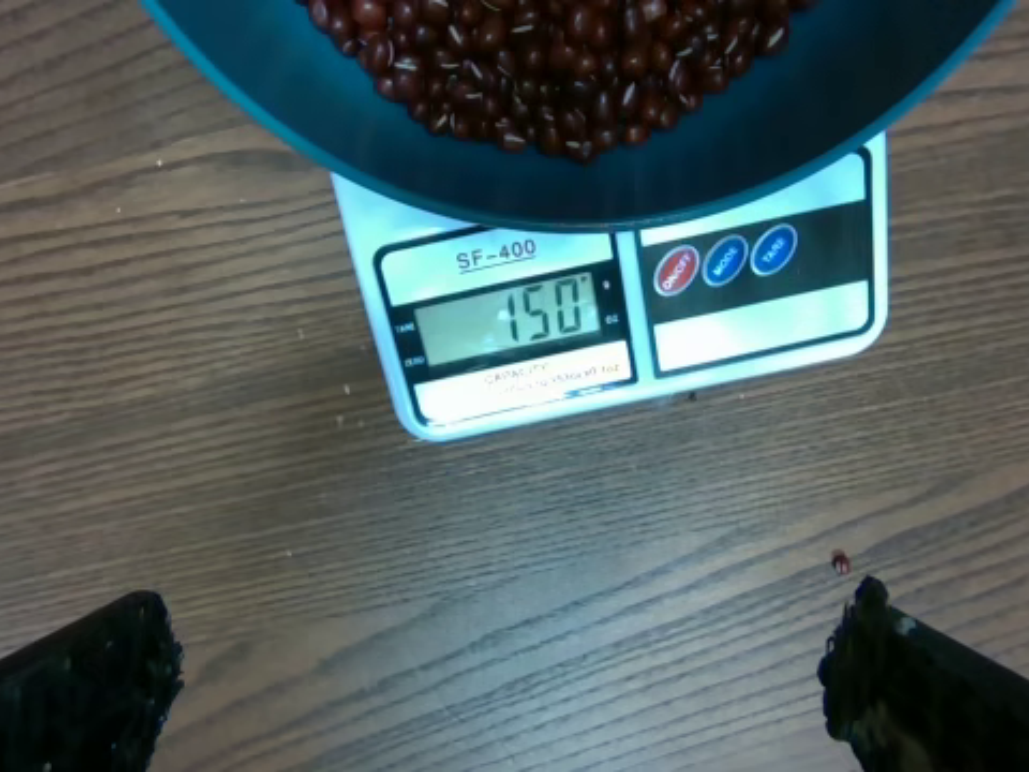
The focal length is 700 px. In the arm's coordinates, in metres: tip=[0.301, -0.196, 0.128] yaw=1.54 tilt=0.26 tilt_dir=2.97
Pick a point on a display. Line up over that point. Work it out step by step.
Display: pixel (541, 312)
Going straight down, the gripper lands at: (500, 418)
Error right in the image ≈ 0.012 m
Error up in the image ≈ 0.033 m
Image right, in the arm's axes = (cos(yaw), sin(yaw)) = (cos(1.54), sin(1.54)) = (0.031, 1.000)
Image up, in the arm's axes = (-sin(yaw), cos(yaw)) = (-1.000, 0.031)
Move = error right × image right + error up × image up = 0.012 × (0.031, 1.000) + 0.033 × (-1.000, 0.031) = (-0.033, 0.013) m
Target = tip + move = (0.301, -0.196) + (-0.033, 0.013) = (0.268, -0.183) m
Distance to move = √((-0.033)² + 0.013²) = 0.035 m
Lined up before the move (within 0.02 m)? 0.035 ≥ 0.02, so no
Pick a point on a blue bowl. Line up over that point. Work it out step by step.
Blue bowl: pixel (873, 52)
Going straight down, the gripper lands at: (500, 418)
Error right in the image ≈ 0.070 m
Error up in the image ≈ 0.090 m
Image right, in the arm's axes = (cos(yaw), sin(yaw)) = (cos(1.54), sin(1.54)) = (0.031, 1.000)
Image up, in the arm's axes = (-sin(yaw), cos(yaw)) = (-1.000, 0.031)
Move = error right × image right + error up × image up = 0.070 × (0.031, 1.000) + 0.090 × (-1.000, 0.031) = (-0.088, 0.073) m
Target = tip + move = (0.301, -0.196) + (-0.088, 0.073) = (0.213, -0.123) m
Distance to move = √((-0.088)² + 0.073²) = 0.114 m
Lined up before the move (within 0.02 m)? 0.114 ≥ 0.02, so no
